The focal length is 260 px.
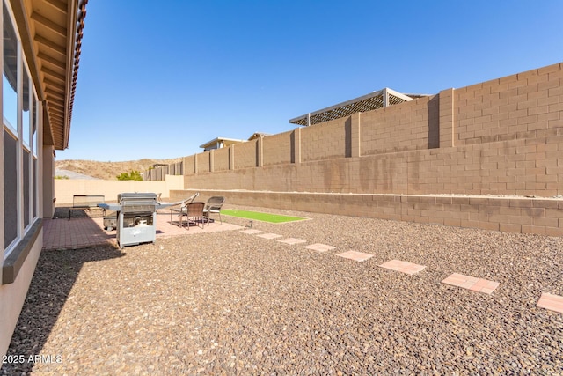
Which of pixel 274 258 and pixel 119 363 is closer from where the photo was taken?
pixel 119 363

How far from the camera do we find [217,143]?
31.6 metres

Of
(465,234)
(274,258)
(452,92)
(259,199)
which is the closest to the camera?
(274,258)

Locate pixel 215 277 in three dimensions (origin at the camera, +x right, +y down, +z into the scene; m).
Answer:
(-1.00, 1.37, 3.90)

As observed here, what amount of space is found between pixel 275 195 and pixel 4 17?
1222 centimetres

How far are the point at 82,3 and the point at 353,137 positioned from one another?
10051 mm

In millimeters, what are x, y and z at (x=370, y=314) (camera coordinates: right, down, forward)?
(966, 1371, 2764)

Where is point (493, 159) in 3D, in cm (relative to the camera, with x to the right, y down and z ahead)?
(616, -82, 740)

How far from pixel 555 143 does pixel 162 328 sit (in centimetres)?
929

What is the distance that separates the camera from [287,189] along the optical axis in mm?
14680

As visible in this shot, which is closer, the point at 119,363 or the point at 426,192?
the point at 119,363

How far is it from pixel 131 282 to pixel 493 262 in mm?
5967

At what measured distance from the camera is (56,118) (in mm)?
8367

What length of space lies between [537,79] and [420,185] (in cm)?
406

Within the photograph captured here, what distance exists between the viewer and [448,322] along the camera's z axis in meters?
2.60

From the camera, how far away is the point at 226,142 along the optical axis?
31.4 metres

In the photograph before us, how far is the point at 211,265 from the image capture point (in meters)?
4.48

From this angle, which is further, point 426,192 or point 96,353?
point 426,192

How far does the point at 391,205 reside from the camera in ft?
30.0

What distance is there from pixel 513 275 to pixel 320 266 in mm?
2921

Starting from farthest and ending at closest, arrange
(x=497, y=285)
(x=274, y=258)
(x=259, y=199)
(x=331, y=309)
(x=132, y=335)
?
(x=259, y=199) → (x=274, y=258) → (x=497, y=285) → (x=331, y=309) → (x=132, y=335)

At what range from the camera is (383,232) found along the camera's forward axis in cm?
728

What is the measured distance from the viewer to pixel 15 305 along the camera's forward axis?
7.84ft
